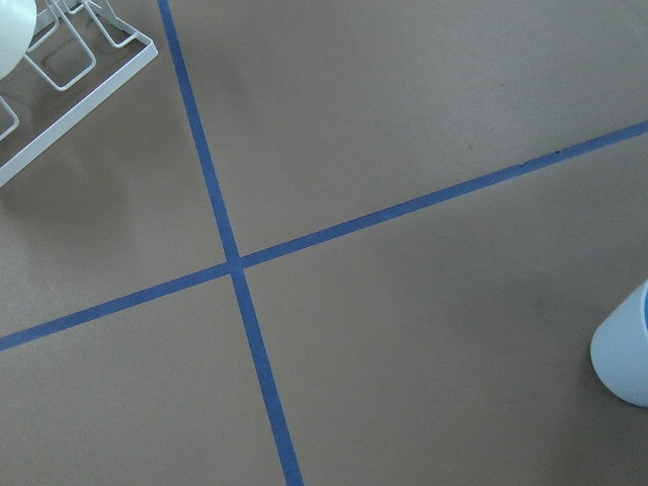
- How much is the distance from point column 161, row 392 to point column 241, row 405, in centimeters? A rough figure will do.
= 6
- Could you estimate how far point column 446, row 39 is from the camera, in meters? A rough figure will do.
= 0.43
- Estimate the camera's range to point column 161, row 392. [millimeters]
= 317
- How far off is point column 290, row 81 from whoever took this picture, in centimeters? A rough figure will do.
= 42
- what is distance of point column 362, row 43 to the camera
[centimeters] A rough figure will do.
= 43
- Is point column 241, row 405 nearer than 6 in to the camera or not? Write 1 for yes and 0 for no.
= 0
